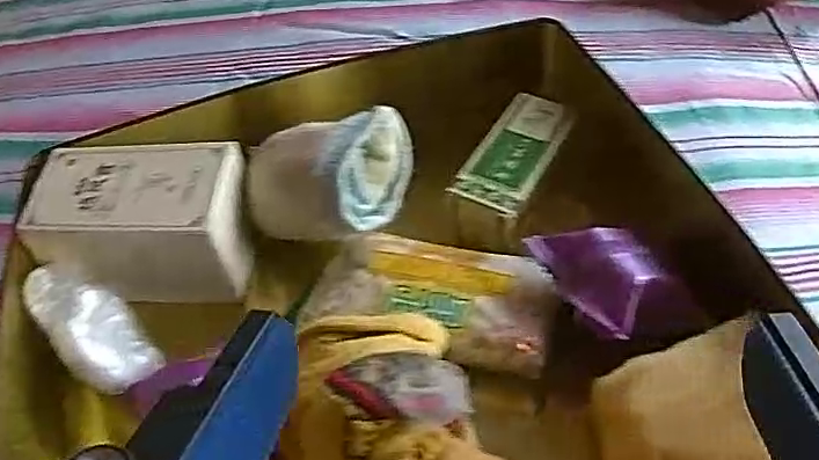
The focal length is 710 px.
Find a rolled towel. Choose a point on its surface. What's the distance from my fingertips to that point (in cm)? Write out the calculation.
Where the fingertips would meet: pixel (515, 314), depth ≈ 13.1 cm
Rolled towel: pixel (337, 175), depth ≈ 26.6 cm
Ahead = object depth − fingertip depth = 26.6 − 13.1 = 13.5 cm
Right of the fingertips ≈ -6.8 cm
Down from the fingertips ≈ -1.7 cm
Total distance = √(ahead² + right² + down²) = √(13.5² + (-6.8)² + (-1.7)²) = 15.2 cm
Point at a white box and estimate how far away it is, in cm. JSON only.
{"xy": [140, 216], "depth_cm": 25.6}
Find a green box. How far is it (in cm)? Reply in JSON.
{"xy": [511, 163], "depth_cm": 30.7}
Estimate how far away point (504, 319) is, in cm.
25.8
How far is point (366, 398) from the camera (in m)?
0.191
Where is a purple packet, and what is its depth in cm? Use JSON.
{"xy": [615, 279], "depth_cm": 25.0}
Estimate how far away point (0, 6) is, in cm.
48.6
